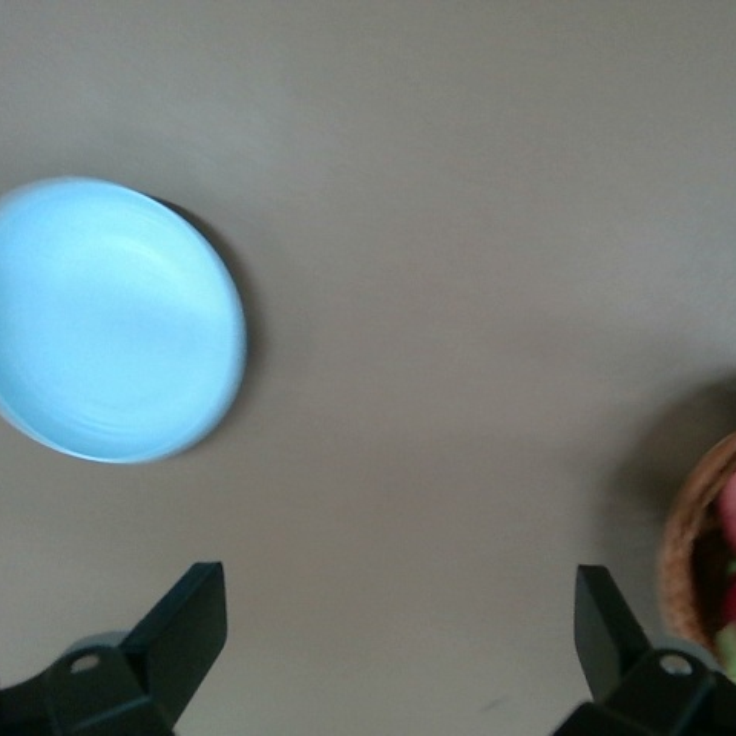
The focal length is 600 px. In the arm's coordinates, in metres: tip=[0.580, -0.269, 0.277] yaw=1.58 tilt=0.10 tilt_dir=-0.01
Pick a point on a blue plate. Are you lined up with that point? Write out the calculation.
Blue plate: pixel (100, 322)
Going straight down, the gripper lands at: (424, 386)
Offset right in the picture ≈ -0.237 m
Offset up in the picture ≈ 0.052 m
Picture right, in the arm's axes = (cos(yaw), sin(yaw)) = (cos(1.58), sin(1.58)) = (-0.009, 1.000)
Picture up, in the arm's axes = (-sin(yaw), cos(yaw)) = (-1.000, -0.009)
Move = offset right × picture right + offset up × picture up = -0.237 × (-0.009, 1.000) + 0.052 × (-1.000, -0.009) = (-0.050, -0.237) m
New position = tip + move = (0.580, -0.269) + (-0.050, -0.237) = (0.530, -0.506) m
Length of the move = √((-0.050)² + (-0.237)²) = 0.242 m
Lined up (within 0.02 m)? 0.242 ≥ 0.02, so no
